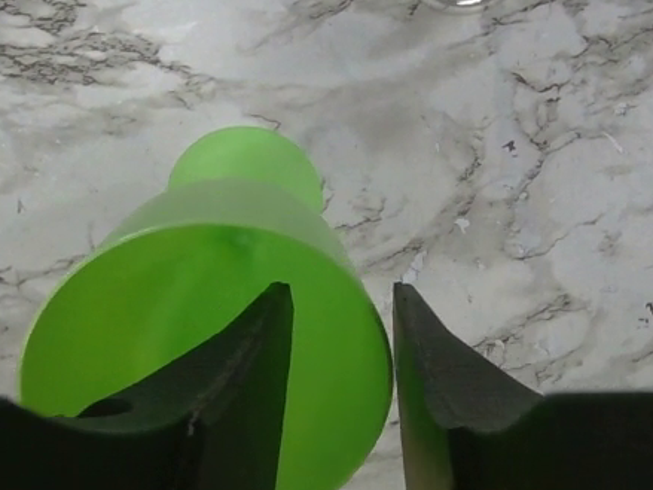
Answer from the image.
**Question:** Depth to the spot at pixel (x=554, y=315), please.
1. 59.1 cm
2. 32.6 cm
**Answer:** 2.

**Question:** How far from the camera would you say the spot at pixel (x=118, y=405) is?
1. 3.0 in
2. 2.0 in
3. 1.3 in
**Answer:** 1.

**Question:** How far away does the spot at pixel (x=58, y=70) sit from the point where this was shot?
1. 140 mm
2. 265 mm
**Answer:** 2.

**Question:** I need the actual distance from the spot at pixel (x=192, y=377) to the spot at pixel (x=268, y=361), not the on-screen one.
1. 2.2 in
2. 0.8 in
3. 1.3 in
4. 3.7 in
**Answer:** 2.

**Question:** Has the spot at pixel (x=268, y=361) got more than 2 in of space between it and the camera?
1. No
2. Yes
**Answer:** 2.

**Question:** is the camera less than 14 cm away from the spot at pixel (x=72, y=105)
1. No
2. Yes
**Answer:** 1.

